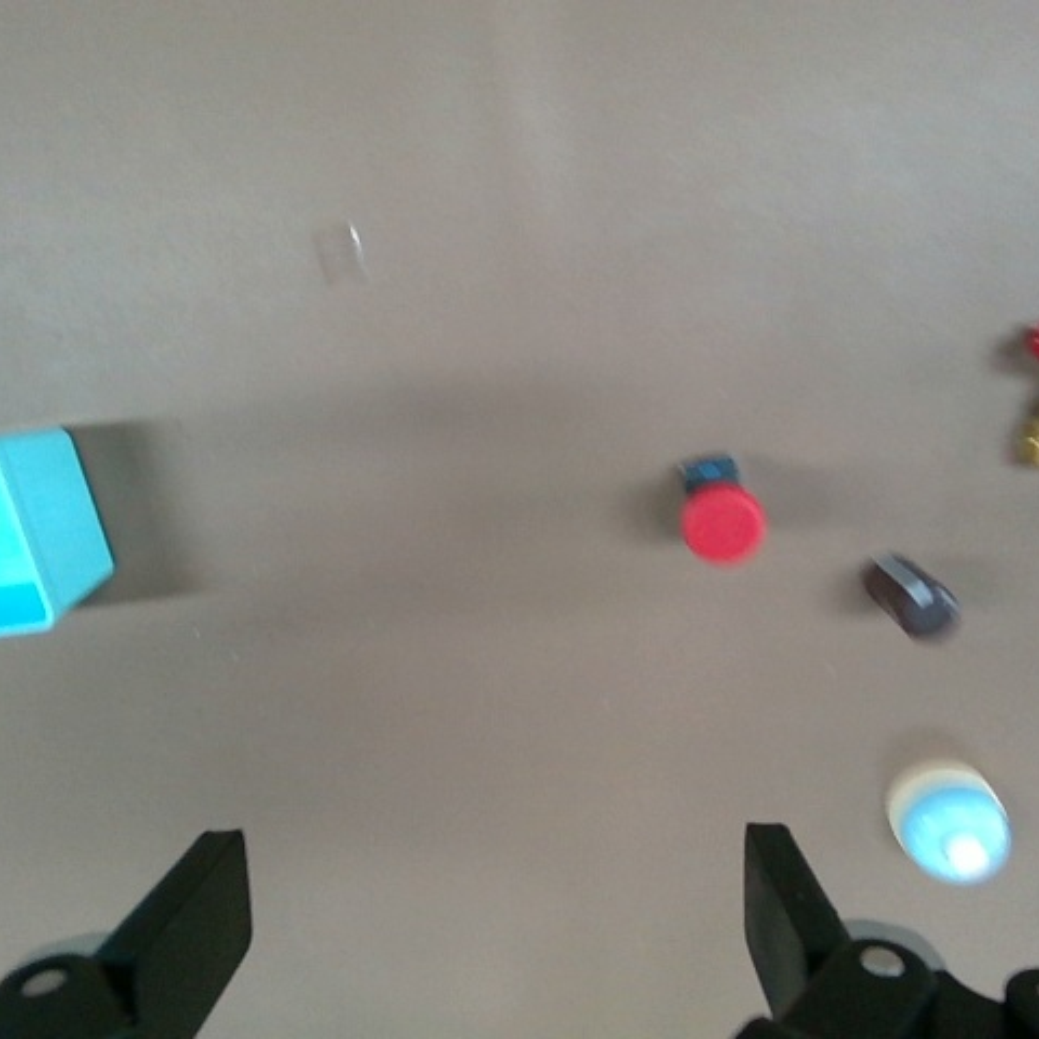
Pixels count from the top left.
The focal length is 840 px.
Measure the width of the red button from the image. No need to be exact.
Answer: 4 centimetres
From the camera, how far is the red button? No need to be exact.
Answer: 40 centimetres
